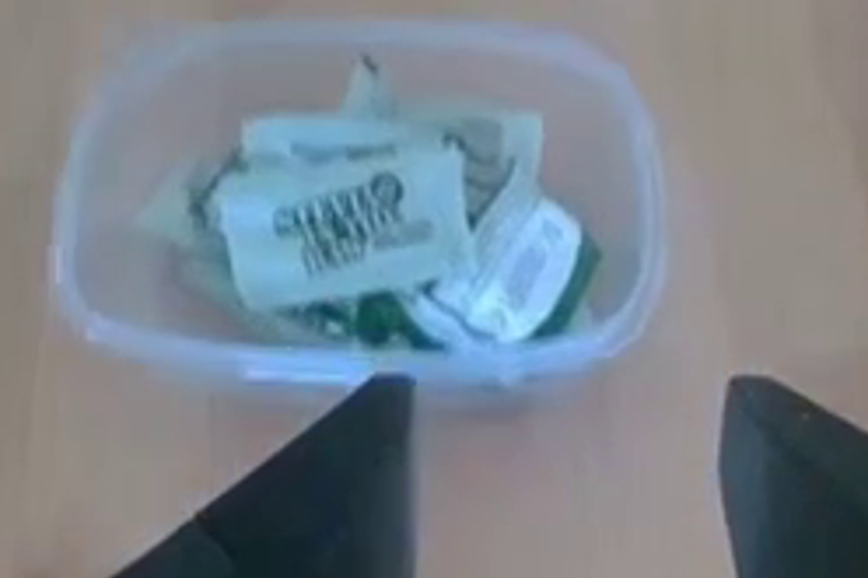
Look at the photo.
Before I go further, how long is the whitish packet at (344,229)?
2 in end to end.
0.8 in wide hole, the whitish packet at (344,229) pass or not
No
What's the camera depth reading for the whitish packet at (344,229)?
11 in, roughly.
